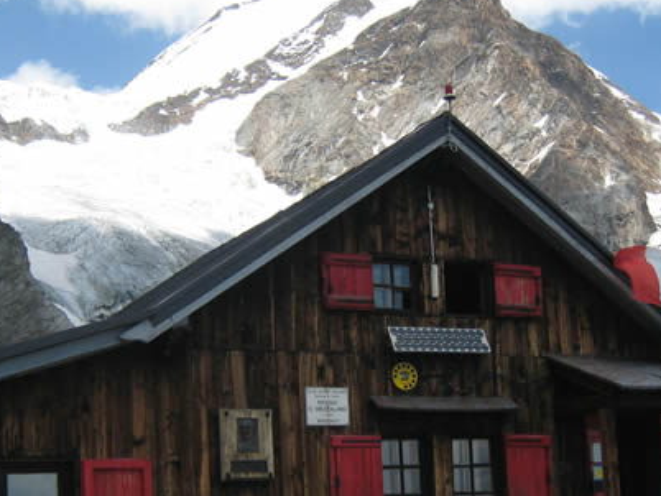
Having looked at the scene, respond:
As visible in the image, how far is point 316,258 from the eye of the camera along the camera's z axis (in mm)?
15926

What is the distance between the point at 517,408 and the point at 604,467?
1336 millimetres

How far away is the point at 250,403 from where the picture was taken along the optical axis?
15.1 metres

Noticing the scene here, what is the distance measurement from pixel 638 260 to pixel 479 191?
2.15 m

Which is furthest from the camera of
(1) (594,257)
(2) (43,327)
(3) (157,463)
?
(2) (43,327)

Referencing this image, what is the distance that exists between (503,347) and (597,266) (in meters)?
1.59

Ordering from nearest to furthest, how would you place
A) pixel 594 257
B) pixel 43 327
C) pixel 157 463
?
pixel 157 463
pixel 594 257
pixel 43 327

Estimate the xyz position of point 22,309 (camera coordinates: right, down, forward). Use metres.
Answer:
(-15.33, 3.08, 68.68)

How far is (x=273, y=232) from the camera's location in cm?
1516

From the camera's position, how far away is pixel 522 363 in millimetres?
16886

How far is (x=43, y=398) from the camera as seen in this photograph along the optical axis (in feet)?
45.5

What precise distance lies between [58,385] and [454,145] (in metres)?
5.57

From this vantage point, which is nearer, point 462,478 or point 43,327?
point 462,478

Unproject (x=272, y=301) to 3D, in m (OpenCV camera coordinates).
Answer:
(-0.66, 0.61, 15.55)

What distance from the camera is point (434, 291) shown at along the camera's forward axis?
16.5m

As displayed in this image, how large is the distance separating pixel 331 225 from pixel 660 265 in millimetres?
4243

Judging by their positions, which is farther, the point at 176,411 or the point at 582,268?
the point at 582,268

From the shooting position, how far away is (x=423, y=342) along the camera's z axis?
16093 millimetres

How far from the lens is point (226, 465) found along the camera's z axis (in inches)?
579

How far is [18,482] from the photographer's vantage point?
1374cm

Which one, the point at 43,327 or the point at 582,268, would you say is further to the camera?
the point at 43,327

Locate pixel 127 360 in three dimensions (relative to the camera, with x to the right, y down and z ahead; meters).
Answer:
(-2.13, 1.19, 14.47)

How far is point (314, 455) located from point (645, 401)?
3981 mm
